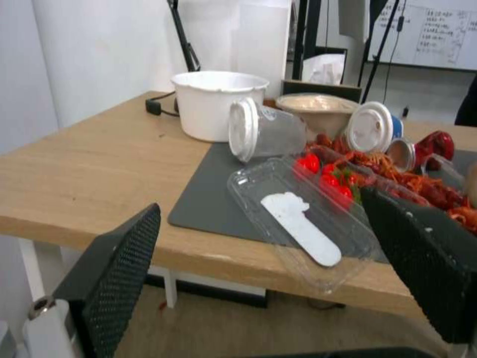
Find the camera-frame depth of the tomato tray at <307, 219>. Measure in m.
Around 0.309 m
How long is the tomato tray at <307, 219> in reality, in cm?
Around 19.0 cm
